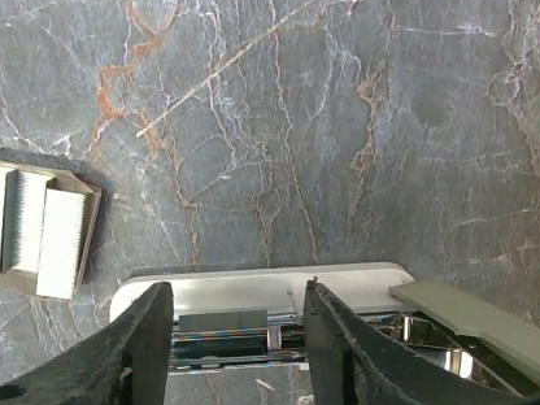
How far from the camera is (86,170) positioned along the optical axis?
0.546 ft

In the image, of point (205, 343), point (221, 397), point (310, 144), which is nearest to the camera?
point (205, 343)

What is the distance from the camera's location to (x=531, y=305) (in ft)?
0.622

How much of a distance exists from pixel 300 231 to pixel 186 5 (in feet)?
0.267

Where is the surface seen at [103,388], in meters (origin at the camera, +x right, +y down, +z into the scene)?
(-0.025, 0.028, 0.074)

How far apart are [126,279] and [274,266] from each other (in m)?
0.053

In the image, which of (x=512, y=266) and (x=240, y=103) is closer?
(x=240, y=103)

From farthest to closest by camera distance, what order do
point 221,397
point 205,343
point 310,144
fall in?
point 221,397, point 310,144, point 205,343

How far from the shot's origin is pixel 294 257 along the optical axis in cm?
17.9

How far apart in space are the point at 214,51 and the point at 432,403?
0.414ft

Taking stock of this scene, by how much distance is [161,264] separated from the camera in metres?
0.176

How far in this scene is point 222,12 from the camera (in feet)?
0.519

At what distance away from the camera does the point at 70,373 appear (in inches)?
3.19

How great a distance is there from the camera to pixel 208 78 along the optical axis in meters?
0.163

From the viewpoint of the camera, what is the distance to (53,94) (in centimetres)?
16.0

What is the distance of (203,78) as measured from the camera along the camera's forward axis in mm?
162

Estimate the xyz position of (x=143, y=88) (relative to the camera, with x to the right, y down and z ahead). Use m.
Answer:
(-0.040, -0.036, 0.162)

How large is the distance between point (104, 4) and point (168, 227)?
7.3 centimetres

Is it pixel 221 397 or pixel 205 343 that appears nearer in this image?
pixel 205 343

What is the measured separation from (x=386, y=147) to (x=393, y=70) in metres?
0.024

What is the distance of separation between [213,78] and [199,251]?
58 millimetres

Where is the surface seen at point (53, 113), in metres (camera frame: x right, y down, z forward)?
(-0.070, -0.029, 0.161)
